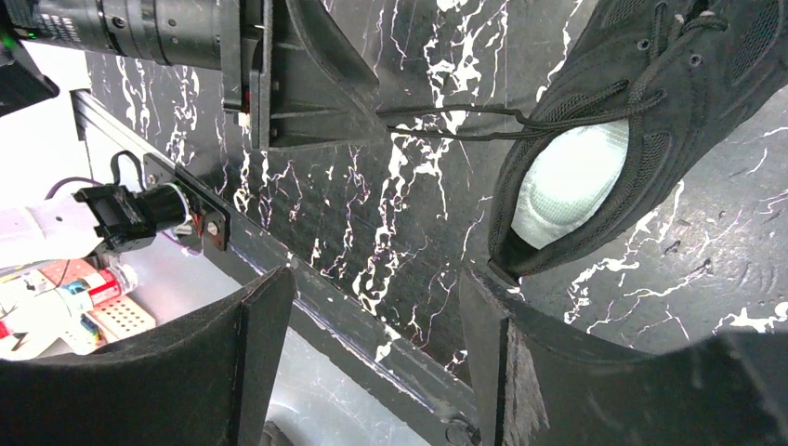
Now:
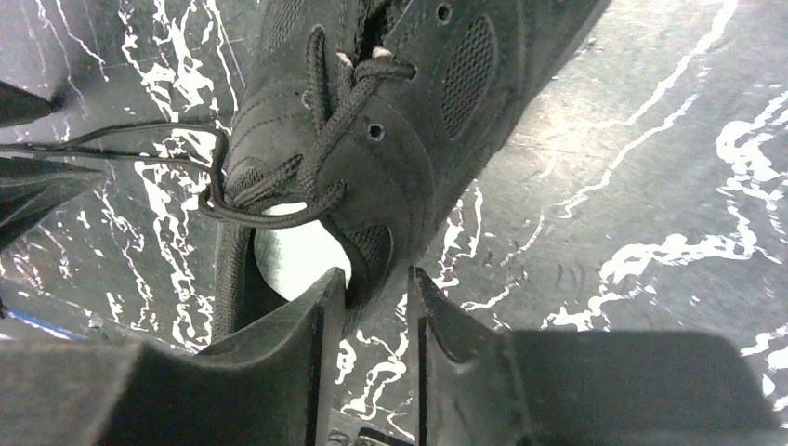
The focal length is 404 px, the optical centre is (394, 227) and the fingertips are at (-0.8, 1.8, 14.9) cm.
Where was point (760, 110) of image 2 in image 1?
out of view
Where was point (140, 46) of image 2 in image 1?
[438, 47]
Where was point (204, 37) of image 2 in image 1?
[489, 43]
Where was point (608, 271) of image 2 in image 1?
out of view
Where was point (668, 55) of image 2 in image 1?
out of view
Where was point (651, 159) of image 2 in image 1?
out of view
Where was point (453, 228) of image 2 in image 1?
[653, 211]
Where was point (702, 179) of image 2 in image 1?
out of view
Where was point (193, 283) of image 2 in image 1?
[392, 238]
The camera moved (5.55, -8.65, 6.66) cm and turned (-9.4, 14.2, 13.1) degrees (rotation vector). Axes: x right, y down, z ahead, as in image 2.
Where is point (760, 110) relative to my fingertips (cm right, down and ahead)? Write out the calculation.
Match in image 1: out of view, so can't triangulate
Depth ≈ 15.5 cm
Right of the camera ≈ 14.2 cm
Down from the camera ≈ -4.6 cm
From the fingertips = (right, down, depth) - fingertips = (14.2, -4.6, 15.5) - (-0.8, 1.8, 14.9) = (15.0, -6.4, 0.6) cm
Between the fingers? no
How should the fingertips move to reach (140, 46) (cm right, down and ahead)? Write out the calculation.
Match in image 1: (438, 47)
Lens distortion: small
Corrected for the turn = (438, 47) rotated by (9.4, -14.2, -13.1) degrees = (282, -37)
Disparity in x = 282 - 140 = 142 px
Pixels from centre = 282 - 394 = -112 px
Depth = (focal length · move right - pixels from centre · move ahead) / disparity = (404 · 5.55 - (-112) · 6.66) / 142 = (2242.2 - (-745.92)) / 142 = 2988.12 / 142 = 21.0 cm
Right of the camera = (x - centre x) · depth / focal length = (140 - 394) · 21.0 / 404 = -13.2 cm
Down from the camera = (y - centre y) · depth / focal length = (46 - 227) · 21.0 / 404 = -9.4 cm
From the fingertips = (right, down, depth) - fingertips = (-13.2, -9.4, 21.0) - (-0.8, 1.8, 14.9) = (-12.4, -11.2, 6.1) cm
Between the fingers? no
